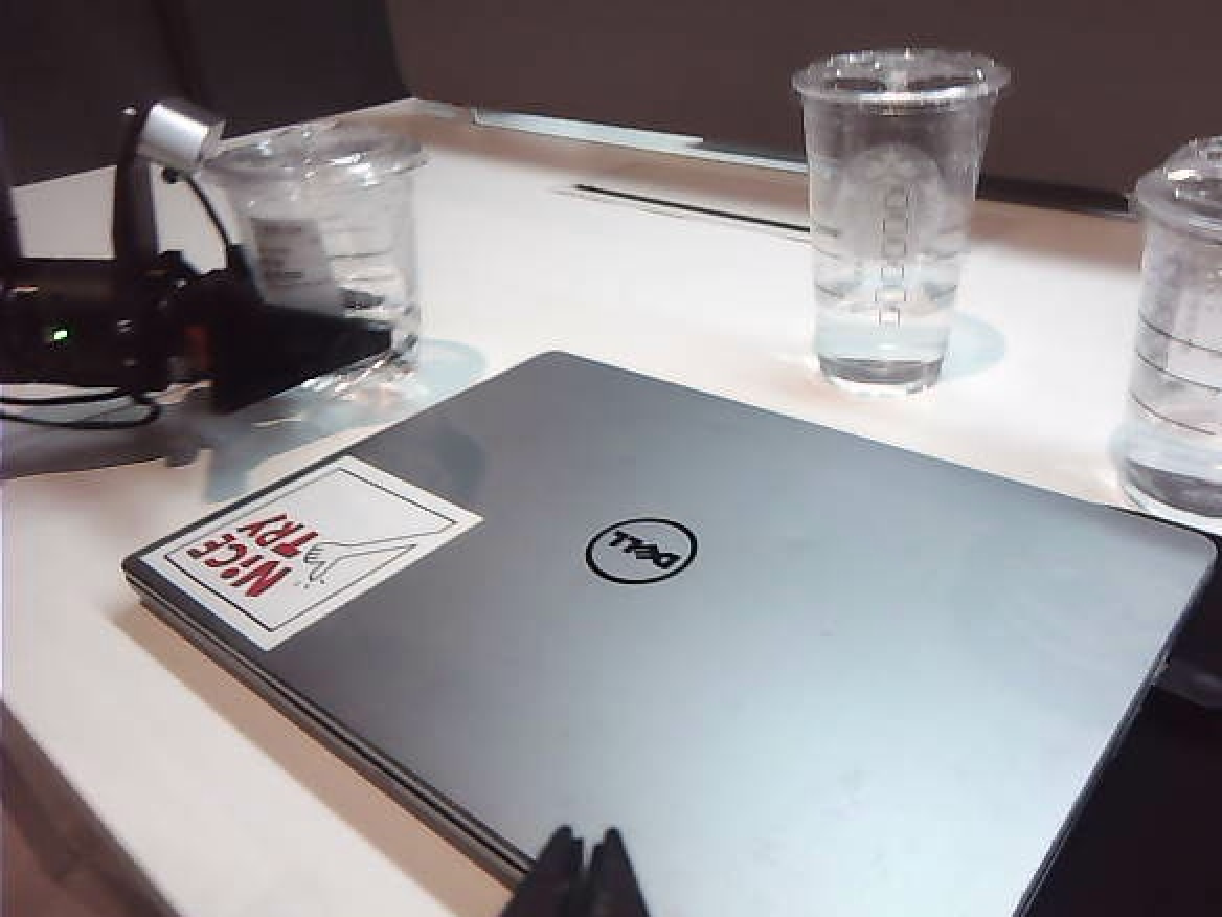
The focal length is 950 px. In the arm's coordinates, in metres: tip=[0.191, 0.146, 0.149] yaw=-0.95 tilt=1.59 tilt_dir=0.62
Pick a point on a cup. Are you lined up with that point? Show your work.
Cup: pixel (894, 120)
Where the gripper would land if it went straight down: below the image
Offset right in the image ≈ 0.090 m
Offset up in the image ≈ 0.363 m
Image right, in the arm's axes = (cos(yaw), sin(yaw)) = (cos(-0.95), sin(-0.95)) = (0.582, -0.813)
Image up, in the arm's axes = (-sin(yaw), cos(yaw)) = (0.813, 0.582)
Move = offset right * image right + offset up * image up = 0.090 * (0.582, -0.813) + 0.363 * (0.813, 0.582) = (0.347, 0.138) m
Target = tip + move = (0.191, 0.146) + (0.347, 0.138) = (0.538, 0.284) m
Distance to move = sqrt(0.347^2 + 0.138^2) = 0.373 m
Lined up (within 0.02 m)? 0.373 >= 0.02, so no
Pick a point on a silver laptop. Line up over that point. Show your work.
Silver laptop: pixel (840, 668)
Where the gripper would land if it went straight down: below the image
Offset right in the image ≈ 0.051 m
Offset up in the image ≈ 0.155 m
Image right, in the arm's axes = (cos(yaw), sin(yaw)) = (cos(-0.95), sin(-0.95)) = (0.582, -0.813)
Image up, in the arm's axes = (-sin(yaw), cos(yaw)) = (0.813, 0.582)
Move = offset right * image right + offset up * image up = 0.051 * (0.582, -0.813) + 0.155 * (0.813, 0.582) = (0.156, 0.049) m
Target = tip + move = (0.191, 0.146) + (0.156, 0.049) = (0.347, 0.195) m
Distance to move = sqrt(0.156^2 + 0.049^2) = 0.164 m
Lined up before the move (within 0.02 m)? 0.164 >= 0.02, so no
